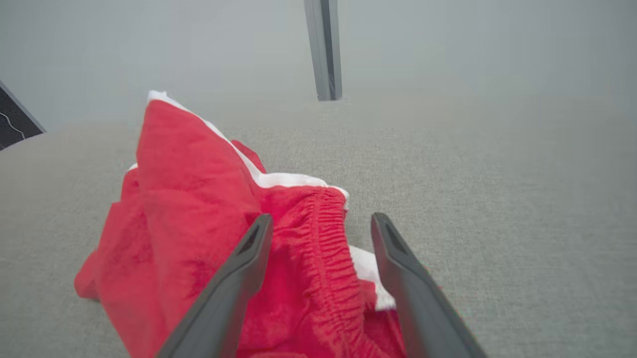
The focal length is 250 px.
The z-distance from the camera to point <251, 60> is 60.6 cm.
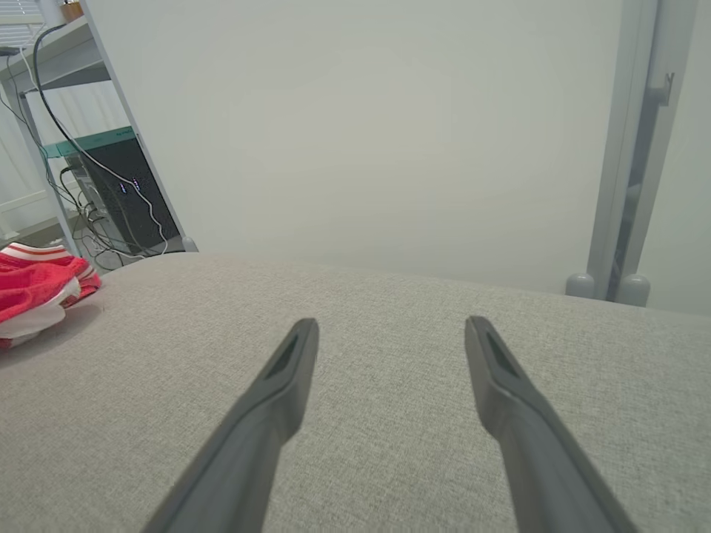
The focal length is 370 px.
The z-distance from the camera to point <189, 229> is 101.6 cm.
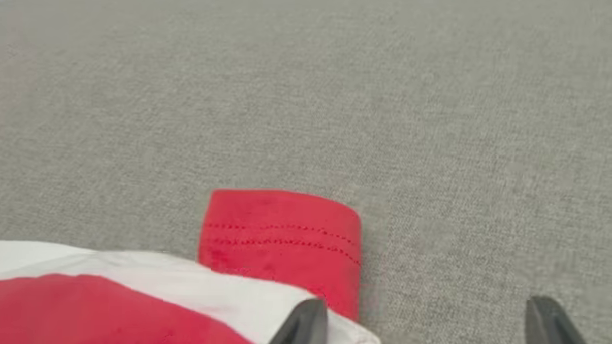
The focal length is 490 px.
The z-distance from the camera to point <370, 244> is 16.9 cm.
